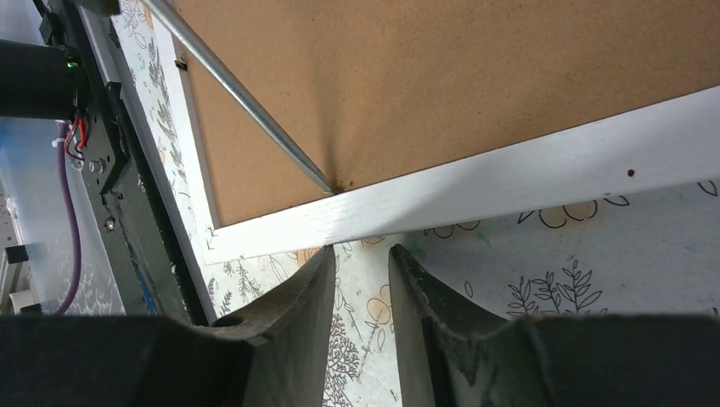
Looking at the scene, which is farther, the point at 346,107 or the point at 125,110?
the point at 125,110

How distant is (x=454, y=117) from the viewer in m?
0.11

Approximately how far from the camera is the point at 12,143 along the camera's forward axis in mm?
590

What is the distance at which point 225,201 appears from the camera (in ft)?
0.62

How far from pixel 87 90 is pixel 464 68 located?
0.35 metres

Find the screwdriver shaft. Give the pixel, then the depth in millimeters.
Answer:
[247,102], 114 millimeters

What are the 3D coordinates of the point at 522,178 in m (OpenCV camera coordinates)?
(0.042, -0.008, 0.097)

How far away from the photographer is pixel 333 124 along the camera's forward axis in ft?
0.45

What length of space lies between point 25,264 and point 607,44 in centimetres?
85.9

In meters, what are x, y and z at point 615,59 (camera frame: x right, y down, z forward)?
(0.058, -0.034, 0.083)

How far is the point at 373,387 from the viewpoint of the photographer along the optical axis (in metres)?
0.17

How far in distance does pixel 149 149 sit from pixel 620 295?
12.41 inches

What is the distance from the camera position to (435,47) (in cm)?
10.9

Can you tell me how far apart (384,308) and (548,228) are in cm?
7.7

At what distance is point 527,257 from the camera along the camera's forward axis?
4.78 inches

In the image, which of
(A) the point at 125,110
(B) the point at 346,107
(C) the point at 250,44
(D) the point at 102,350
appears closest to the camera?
(D) the point at 102,350

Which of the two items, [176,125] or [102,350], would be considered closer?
[102,350]

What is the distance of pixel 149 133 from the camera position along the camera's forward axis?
0.29 meters
